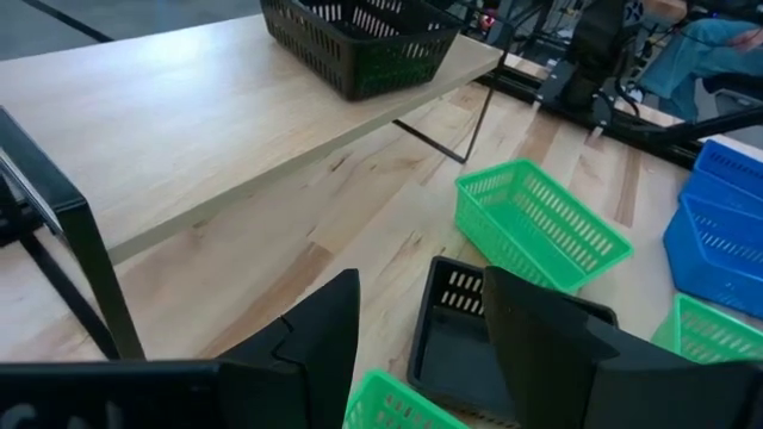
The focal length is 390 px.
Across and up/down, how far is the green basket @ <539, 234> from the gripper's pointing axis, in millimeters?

Move the gripper 166 mm right and 113 mm down.

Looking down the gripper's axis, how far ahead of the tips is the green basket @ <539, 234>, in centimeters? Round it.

Around 31 cm to go.

